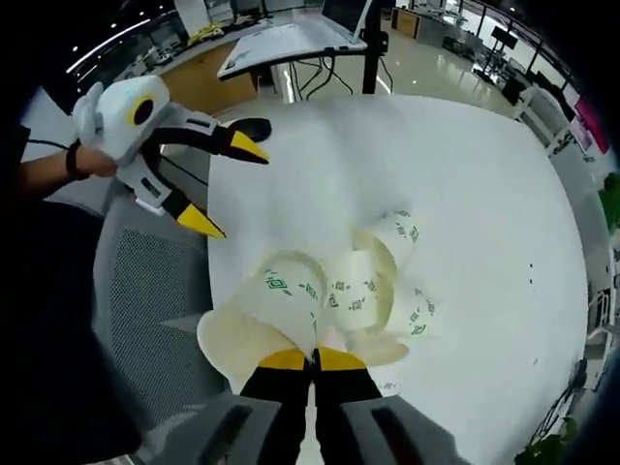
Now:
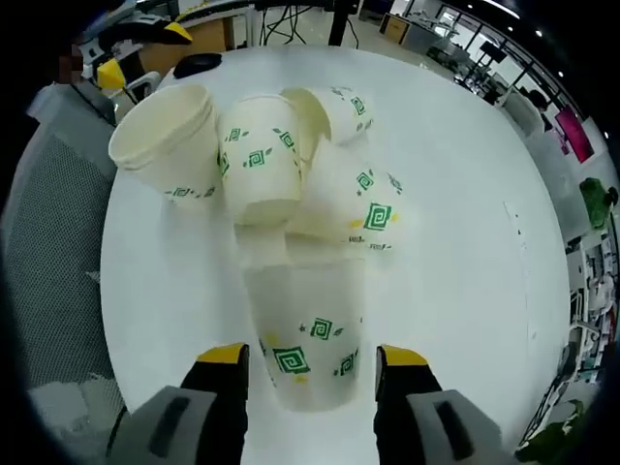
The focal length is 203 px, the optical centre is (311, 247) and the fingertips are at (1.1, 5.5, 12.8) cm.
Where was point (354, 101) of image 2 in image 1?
[411, 232]
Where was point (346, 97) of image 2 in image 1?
[406, 231]
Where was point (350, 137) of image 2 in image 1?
[407, 256]
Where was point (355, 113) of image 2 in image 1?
[411, 242]
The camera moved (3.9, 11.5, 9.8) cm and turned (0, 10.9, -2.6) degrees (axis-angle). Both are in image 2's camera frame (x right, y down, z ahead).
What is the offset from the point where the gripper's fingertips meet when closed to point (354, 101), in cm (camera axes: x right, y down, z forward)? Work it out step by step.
Same point in image 1: (411, 232)
Lens distortion: too large to triangulate
Estimated depth ~ 14.0 cm
Right of the camera ~ 3.7 cm
Down from the camera ~ -12.7 cm
Offset = (right, down, depth) - fingertips = (3.7, -12.7, 14.0) - (1.1, 5.5, 12.8) = (2.6, -18.2, 1.2) cm
Would the fingertips close on that exact spot? no
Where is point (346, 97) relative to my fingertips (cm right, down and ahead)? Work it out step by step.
Same point in image 1: (406, 231)
Lens distortion: too large to triangulate
Estimated depth ~ 13.6 cm
Right of the camera ~ 2.9 cm
Down from the camera ~ -12.8 cm
Offset = (right, down, depth) - fingertips = (2.9, -12.8, 13.6) - (1.1, 5.5, 12.8) = (1.8, -18.3, 0.8) cm
Would the fingertips close on that exact spot? no
